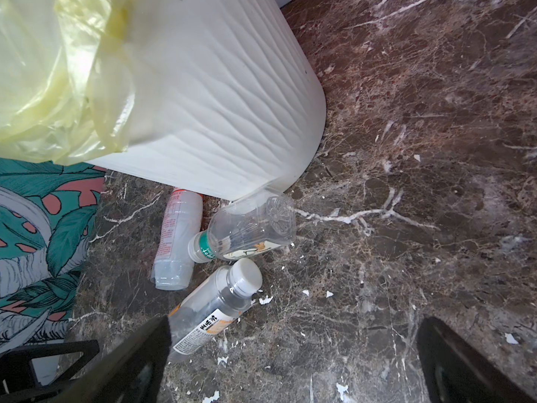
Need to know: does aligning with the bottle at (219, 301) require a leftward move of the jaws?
yep

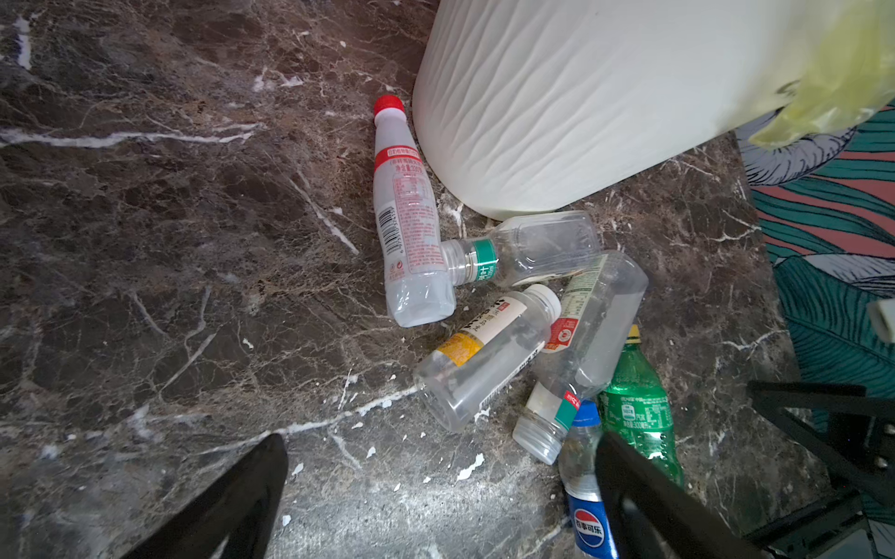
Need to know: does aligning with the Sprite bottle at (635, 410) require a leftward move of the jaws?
nope

